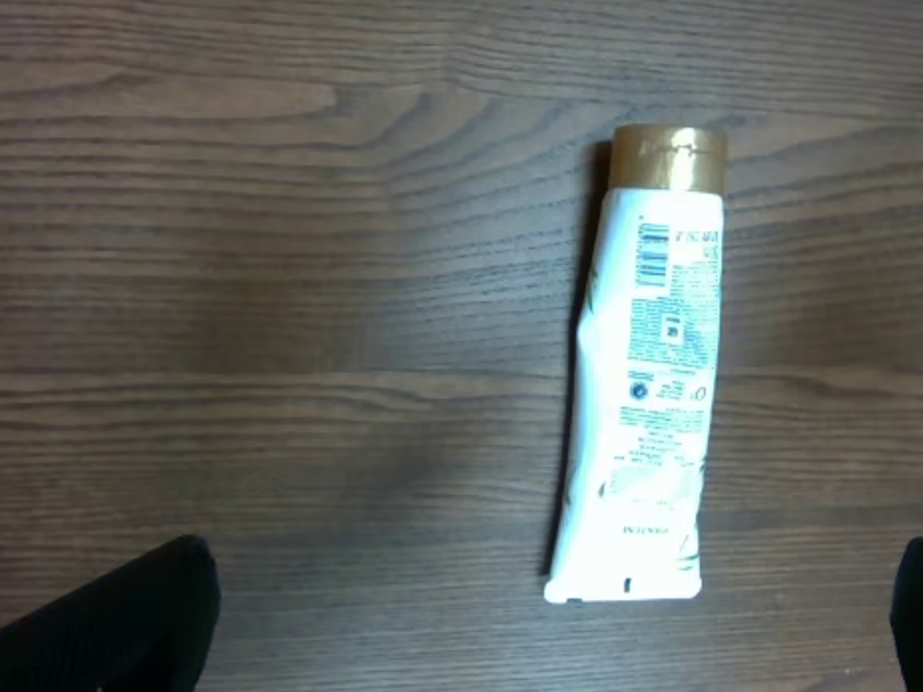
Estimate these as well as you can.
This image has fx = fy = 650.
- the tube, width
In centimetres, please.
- 5.8 centimetres.
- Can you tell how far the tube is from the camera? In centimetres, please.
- 28.6 centimetres.
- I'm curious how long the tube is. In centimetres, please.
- 20.4 centimetres.
